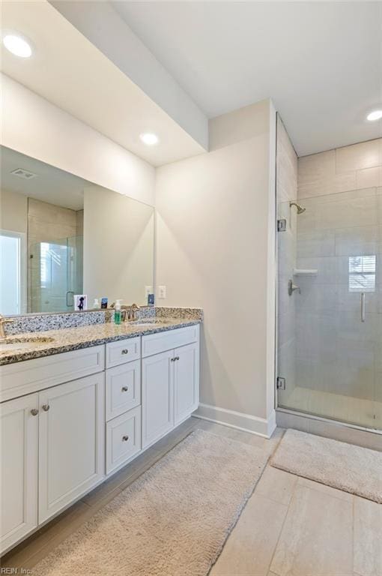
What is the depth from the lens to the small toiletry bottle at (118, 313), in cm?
225.3
